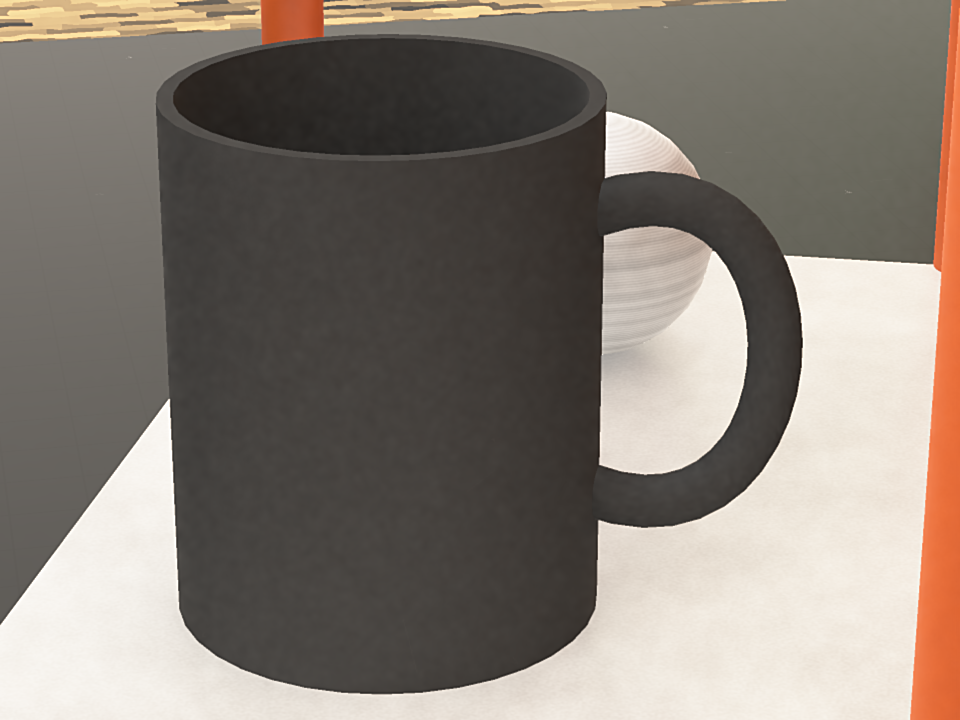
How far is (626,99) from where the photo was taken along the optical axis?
0.85 meters

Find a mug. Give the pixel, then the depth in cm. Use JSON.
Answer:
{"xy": [416, 355], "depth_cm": 45.1}

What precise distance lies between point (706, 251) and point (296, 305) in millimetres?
182

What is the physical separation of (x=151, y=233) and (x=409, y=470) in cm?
28.4

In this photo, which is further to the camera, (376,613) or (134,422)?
(134,422)

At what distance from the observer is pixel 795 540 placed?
0.53m

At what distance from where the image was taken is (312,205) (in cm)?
44.2

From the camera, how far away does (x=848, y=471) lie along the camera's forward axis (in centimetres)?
56.5

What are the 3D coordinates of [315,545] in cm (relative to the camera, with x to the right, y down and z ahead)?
(-2.9, 3.2, 46.6)

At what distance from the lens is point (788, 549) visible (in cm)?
53.0

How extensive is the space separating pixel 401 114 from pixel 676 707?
128mm

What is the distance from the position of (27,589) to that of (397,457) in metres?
0.10

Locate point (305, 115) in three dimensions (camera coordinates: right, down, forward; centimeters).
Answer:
(-3.4, -4.7, 51.1)

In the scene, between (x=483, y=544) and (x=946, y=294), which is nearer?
(x=946, y=294)

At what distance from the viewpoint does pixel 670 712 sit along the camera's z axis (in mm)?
469

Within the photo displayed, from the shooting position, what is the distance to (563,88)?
49.2 cm

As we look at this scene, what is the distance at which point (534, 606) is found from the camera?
1.577 ft

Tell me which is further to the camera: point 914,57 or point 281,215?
point 914,57
